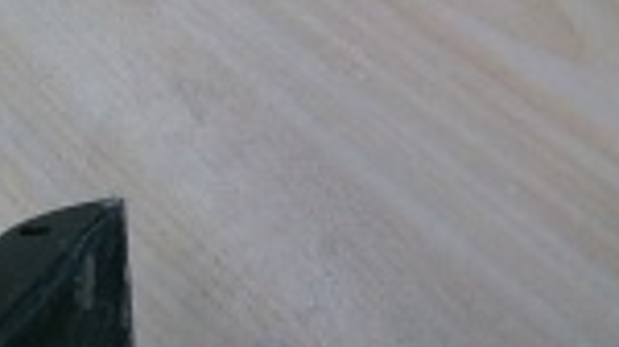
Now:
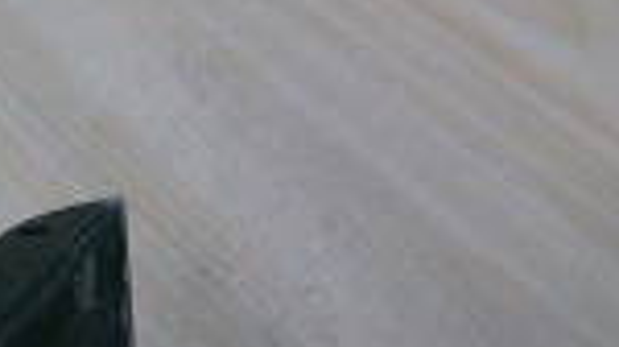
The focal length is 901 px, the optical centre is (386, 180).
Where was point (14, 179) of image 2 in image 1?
[11, 202]
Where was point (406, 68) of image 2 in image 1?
[404, 88]
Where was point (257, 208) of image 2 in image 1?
[258, 230]
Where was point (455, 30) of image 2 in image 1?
[453, 50]
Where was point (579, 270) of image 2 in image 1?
[578, 291]
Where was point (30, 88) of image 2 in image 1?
[27, 109]
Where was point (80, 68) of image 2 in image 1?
[77, 88]
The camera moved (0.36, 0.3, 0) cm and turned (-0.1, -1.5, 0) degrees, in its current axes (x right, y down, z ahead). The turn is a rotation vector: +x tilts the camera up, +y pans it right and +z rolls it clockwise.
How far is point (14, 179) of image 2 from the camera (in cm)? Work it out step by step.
In image 1: (11, 202)
Lens distortion: small
With the camera's turn undone = (11, 202) rotated by (0.1, 1.5, 0) degrees = (38, 200)
Disparity in x = 38 - 14 = 24 px
Pixels from centre = 38 - 386 = -348 px
Depth = (focal length * move right - pixels from centre * move ahead) / disparity = (901 * 0.36 - (-348) * 0) / 24 = (324.36 - 0) / 24 = 324.36 / 24 = 13.5 cm
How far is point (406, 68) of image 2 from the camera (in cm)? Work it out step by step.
In image 1: (404, 88)
Lens distortion: small
With the camera's turn undone = (404, 88) rotated by (0.1, 1.5, 0) degrees = (428, 86)
Disparity in x = 428 - 406 = 22 px
Pixels from centre = 428 - 386 = 42 px
Depth = (focal length * move right - pixels from centre * move ahead) / disparity = (901 * 0.36 - 42 * 0) / 22 = (324.36 - 0) / 22 = 324.36 / 22 = 14.7 cm
